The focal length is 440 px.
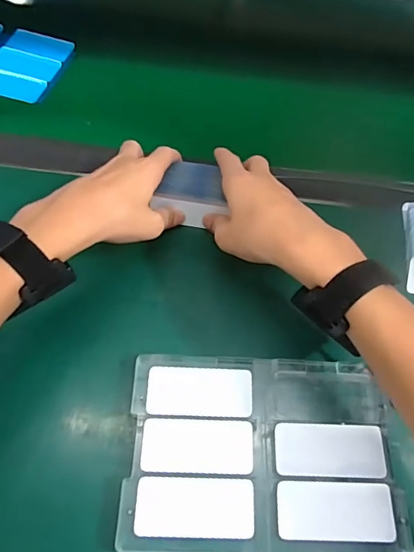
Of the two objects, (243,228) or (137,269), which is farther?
(137,269)

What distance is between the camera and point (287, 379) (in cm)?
36.2

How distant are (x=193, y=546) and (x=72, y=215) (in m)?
0.242

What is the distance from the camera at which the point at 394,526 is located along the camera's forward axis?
0.320 m

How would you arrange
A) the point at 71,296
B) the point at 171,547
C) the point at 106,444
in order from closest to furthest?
the point at 171,547 < the point at 106,444 < the point at 71,296

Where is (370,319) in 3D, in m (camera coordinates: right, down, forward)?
(0.101, 0.026, 0.275)

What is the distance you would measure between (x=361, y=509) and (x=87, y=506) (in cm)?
19.3

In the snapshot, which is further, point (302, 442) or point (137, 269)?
point (137, 269)

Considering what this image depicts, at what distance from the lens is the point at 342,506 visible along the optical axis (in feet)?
1.069

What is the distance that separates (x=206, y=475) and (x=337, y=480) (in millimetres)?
95

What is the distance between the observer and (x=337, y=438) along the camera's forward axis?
345 millimetres

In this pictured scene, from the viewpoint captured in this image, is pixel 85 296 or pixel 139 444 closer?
pixel 139 444

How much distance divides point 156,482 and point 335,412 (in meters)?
0.149

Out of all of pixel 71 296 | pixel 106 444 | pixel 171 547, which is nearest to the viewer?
pixel 171 547

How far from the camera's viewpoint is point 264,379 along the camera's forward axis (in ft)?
1.176

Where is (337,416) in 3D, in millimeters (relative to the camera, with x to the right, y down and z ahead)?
(106, 112, 364)

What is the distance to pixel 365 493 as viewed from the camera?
12.96 inches

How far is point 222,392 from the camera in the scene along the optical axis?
0.355 meters

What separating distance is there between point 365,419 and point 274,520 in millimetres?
104

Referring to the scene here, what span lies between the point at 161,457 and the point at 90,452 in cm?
5.5

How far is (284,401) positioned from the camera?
358 millimetres

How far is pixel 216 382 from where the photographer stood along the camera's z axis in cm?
35.7

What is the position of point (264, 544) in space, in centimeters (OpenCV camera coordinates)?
(3.9, 18.1, 31.3)
